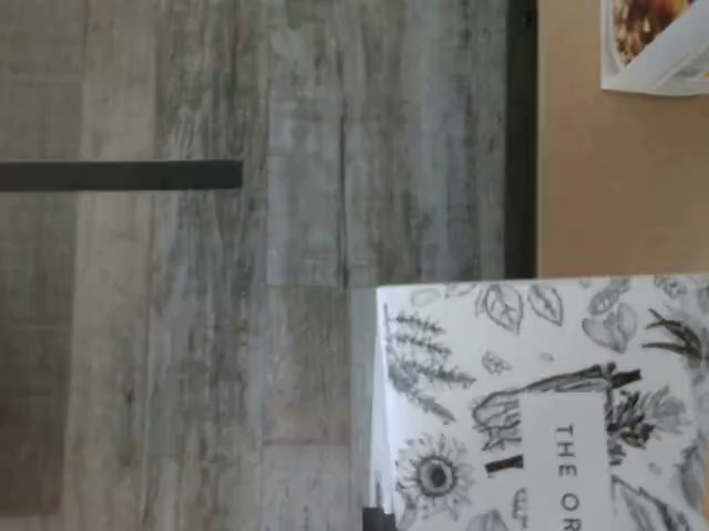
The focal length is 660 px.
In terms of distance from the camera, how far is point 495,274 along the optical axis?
423mm

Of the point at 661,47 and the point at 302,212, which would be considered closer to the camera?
the point at 661,47

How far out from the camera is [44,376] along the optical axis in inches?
16.16

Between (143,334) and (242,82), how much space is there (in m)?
0.172

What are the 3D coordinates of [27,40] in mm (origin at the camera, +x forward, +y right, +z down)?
(432, -217, -153)

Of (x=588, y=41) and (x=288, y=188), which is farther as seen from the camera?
(x=288, y=188)

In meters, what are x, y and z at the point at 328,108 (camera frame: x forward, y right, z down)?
(0.430, -0.023, -0.109)

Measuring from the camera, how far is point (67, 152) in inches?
16.72

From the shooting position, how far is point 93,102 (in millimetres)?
428

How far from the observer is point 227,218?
0.422 meters

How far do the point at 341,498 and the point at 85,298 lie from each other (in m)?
0.200

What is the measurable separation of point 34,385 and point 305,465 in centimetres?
17.2

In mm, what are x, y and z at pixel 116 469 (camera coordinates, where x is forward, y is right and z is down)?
(406, -149, 116)

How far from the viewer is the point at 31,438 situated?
1.333 feet

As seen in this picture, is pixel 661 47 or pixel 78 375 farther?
pixel 78 375

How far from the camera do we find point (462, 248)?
0.424 metres

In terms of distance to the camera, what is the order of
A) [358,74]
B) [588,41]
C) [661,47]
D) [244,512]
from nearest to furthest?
[661,47] → [588,41] → [244,512] → [358,74]

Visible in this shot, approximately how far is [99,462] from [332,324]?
0.163 meters

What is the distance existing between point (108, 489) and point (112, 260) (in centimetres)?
13.9

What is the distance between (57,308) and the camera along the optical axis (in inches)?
16.33

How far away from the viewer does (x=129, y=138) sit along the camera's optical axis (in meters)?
0.426

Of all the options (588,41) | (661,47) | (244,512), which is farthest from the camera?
(244,512)

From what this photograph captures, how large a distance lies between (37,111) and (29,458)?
0.216 meters
